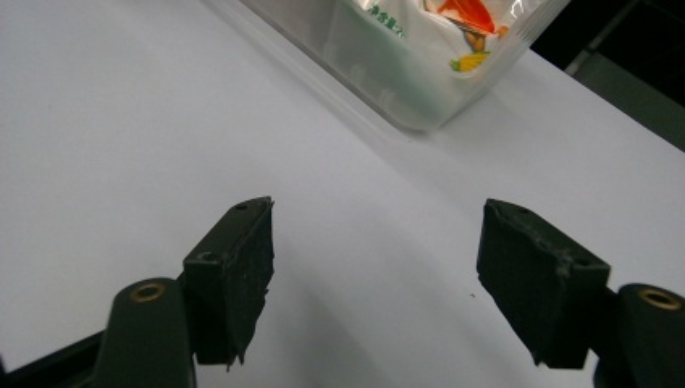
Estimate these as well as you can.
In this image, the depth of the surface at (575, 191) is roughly 0.236 m.
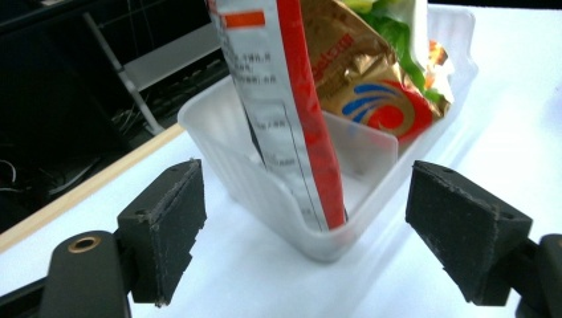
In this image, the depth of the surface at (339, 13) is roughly 0.207 m.
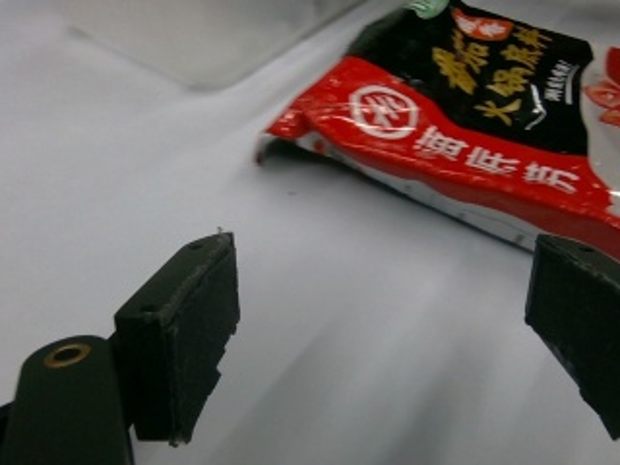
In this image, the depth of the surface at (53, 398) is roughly 0.057 m.
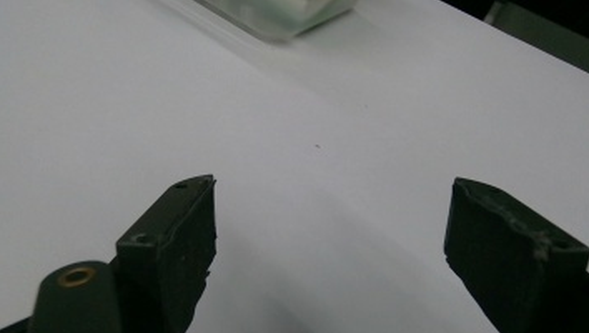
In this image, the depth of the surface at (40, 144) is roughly 0.166 m.
